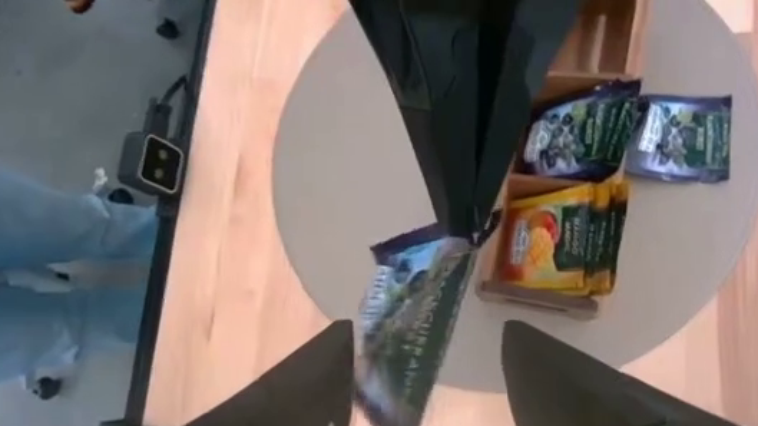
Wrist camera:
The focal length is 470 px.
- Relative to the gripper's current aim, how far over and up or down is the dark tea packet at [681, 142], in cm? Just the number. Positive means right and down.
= [20.0, -1.9]
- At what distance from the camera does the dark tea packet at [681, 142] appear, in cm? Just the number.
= 33.2
